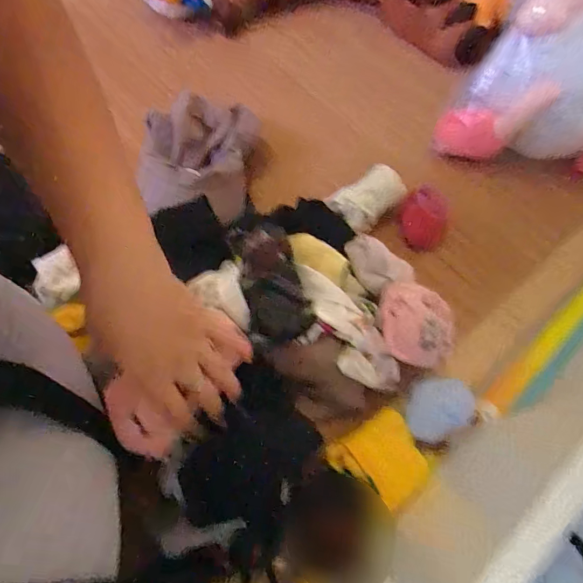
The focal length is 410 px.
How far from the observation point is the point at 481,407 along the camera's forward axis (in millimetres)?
459

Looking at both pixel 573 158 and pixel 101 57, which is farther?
pixel 573 158

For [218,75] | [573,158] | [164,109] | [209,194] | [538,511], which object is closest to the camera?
[538,511]

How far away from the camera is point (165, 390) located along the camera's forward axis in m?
0.29

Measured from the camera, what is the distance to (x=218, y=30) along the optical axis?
68.5 centimetres

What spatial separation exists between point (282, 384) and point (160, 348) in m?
0.13

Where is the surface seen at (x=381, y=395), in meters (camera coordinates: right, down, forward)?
(0.087, 0.104, 0.411)

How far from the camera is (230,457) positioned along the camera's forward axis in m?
0.34

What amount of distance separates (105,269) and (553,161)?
0.59 m

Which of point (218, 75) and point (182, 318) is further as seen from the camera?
point (218, 75)

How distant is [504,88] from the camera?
52.4 cm

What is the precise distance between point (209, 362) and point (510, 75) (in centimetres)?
49.8

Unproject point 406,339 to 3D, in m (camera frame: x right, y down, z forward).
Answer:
(0.110, 0.047, 0.406)

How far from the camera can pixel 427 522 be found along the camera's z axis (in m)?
0.36

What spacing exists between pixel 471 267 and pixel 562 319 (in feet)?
0.42

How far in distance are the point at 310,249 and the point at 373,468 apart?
0.22 metres

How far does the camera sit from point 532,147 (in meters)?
0.56

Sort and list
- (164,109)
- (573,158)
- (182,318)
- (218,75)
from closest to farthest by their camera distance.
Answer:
(182,318)
(164,109)
(573,158)
(218,75)

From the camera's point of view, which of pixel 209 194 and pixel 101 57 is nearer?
pixel 209 194

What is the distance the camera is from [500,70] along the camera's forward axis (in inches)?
20.45

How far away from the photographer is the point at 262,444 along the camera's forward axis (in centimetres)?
35.4

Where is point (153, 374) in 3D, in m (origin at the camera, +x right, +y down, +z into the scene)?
(-0.095, 0.057, 0.277)

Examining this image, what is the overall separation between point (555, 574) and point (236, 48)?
2.624 feet
